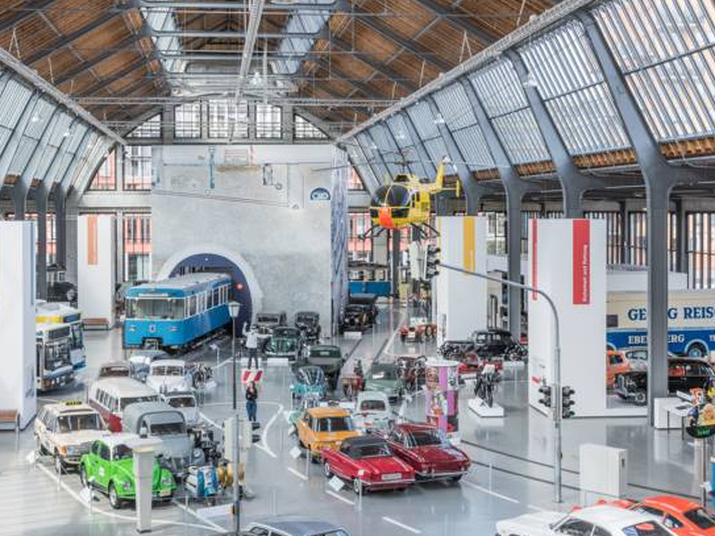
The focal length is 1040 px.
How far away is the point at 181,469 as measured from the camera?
21.1m

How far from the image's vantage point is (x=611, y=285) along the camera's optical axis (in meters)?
37.6

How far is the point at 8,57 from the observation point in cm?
3206

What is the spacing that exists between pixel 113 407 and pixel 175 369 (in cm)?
634

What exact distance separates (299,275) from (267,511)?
29.3m

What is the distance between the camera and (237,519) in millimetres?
15455

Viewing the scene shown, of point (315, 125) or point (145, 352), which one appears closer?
point (145, 352)

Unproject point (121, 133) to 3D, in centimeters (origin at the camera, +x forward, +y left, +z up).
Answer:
(7151, 1631, 930)

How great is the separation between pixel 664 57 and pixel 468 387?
13043 mm

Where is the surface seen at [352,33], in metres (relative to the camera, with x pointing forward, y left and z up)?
(46.24, 0.24, 10.45)

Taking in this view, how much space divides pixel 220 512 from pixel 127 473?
1961mm

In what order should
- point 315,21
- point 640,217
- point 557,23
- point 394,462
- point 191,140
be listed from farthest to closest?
point 191,140
point 640,217
point 315,21
point 557,23
point 394,462

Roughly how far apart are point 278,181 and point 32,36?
13.5 m

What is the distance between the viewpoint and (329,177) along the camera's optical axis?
47.0 m

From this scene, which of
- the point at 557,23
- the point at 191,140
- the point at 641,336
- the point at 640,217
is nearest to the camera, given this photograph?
the point at 557,23

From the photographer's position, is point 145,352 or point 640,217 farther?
point 640,217

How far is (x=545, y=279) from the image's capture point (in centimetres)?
2900

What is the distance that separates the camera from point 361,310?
2066 inches

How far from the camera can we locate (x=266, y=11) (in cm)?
4429

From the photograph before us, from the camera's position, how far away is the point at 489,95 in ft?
131

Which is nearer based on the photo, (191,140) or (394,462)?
(394,462)

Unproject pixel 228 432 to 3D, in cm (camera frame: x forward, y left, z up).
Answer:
(1706, 212, -270)

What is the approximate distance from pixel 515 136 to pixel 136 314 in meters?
16.2
